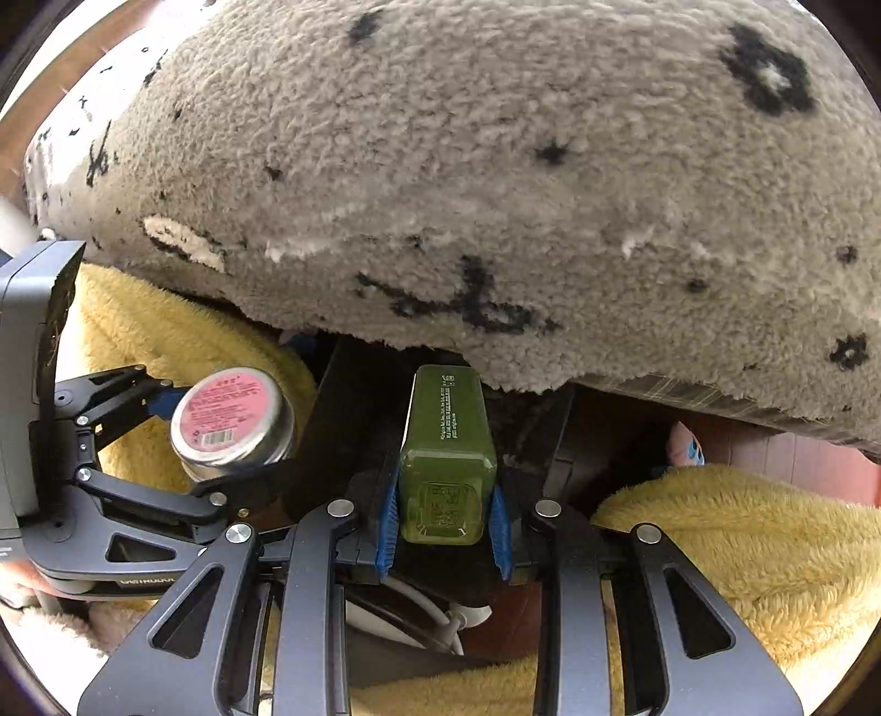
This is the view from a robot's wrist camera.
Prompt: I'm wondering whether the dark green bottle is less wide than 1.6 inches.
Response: Yes

